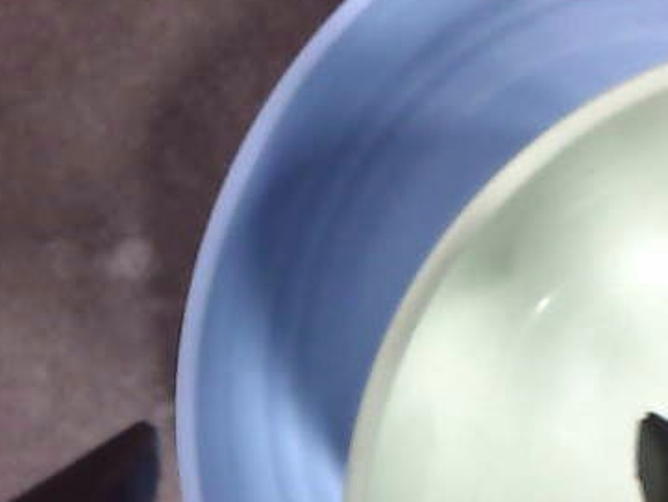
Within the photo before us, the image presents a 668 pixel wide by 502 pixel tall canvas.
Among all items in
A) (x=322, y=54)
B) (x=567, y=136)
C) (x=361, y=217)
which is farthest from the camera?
(x=361, y=217)

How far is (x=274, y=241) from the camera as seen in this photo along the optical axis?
0.494 ft

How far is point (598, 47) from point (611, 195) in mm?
31

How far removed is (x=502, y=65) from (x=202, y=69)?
0.059 m

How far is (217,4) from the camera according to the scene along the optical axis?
0.165 m

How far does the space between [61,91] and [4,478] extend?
76mm

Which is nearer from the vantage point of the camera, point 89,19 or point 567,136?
point 567,136

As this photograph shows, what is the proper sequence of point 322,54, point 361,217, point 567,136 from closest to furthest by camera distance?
1. point 567,136
2. point 322,54
3. point 361,217

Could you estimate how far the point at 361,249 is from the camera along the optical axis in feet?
0.536

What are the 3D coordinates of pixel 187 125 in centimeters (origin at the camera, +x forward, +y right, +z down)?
(16.7, -2.8, -2.5)

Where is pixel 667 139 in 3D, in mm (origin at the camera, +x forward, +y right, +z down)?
(133, 54, -18)

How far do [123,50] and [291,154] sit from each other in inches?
1.70

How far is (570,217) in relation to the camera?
0.502 ft

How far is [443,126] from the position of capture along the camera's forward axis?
164 millimetres

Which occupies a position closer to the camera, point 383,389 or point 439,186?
point 383,389

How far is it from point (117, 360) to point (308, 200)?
51mm

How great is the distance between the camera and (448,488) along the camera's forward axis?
5.81 inches

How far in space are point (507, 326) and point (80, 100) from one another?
9.3cm

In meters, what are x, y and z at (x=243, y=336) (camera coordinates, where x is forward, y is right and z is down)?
(0.150, -0.016, 0.015)

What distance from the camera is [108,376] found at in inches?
6.69

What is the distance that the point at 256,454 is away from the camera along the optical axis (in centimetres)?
15.5

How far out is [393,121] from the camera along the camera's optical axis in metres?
0.159

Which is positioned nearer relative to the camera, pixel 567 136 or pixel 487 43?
pixel 567 136
